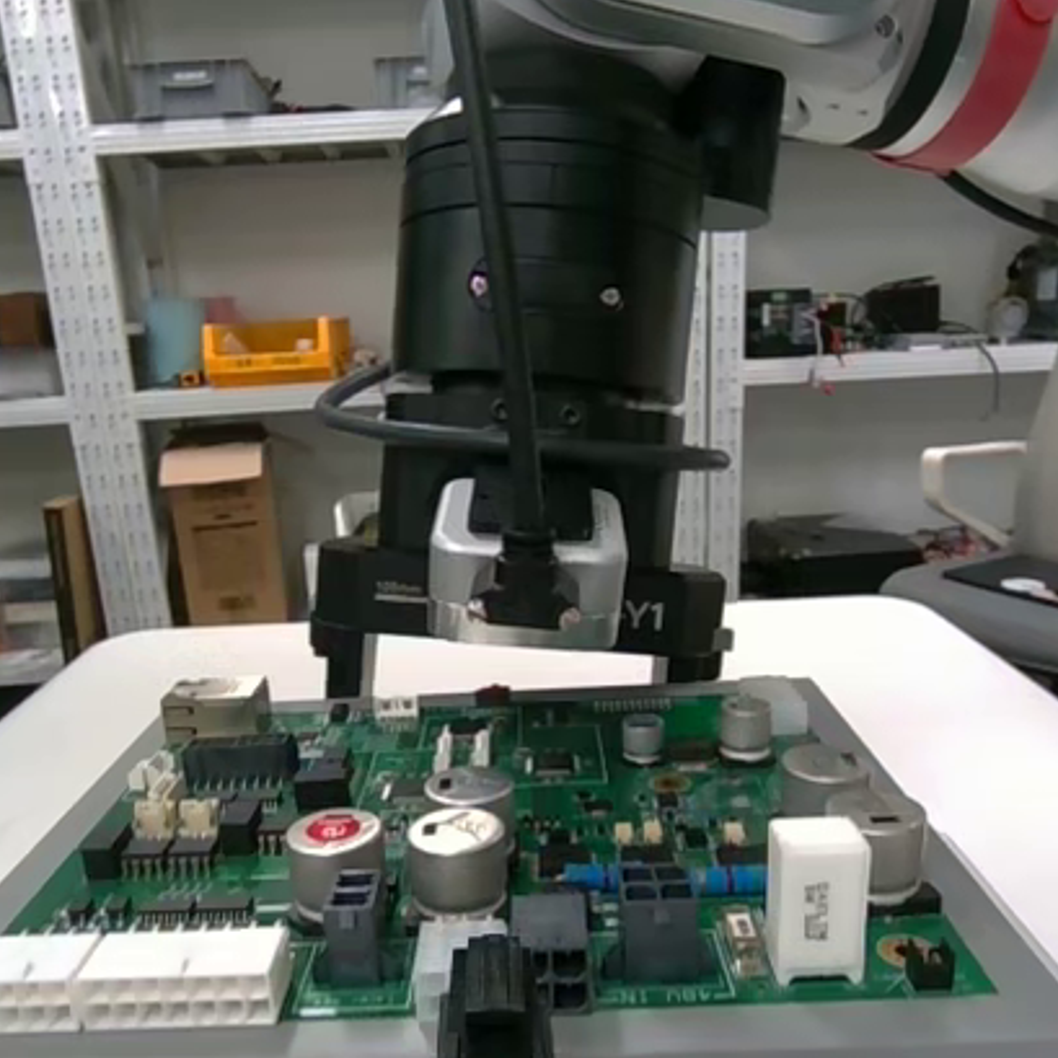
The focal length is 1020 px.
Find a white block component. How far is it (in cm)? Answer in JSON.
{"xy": [816, 883], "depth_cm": 15.9}
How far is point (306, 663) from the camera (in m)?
0.826
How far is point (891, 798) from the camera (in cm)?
19.4
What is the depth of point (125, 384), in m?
2.377
